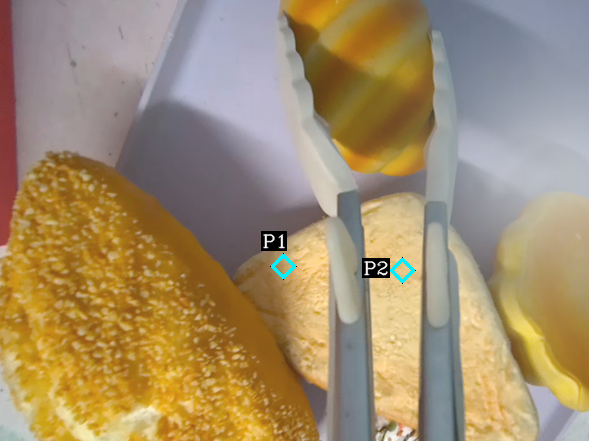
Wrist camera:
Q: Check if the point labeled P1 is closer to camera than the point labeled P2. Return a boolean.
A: False
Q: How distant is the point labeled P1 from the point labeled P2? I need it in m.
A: 0.057
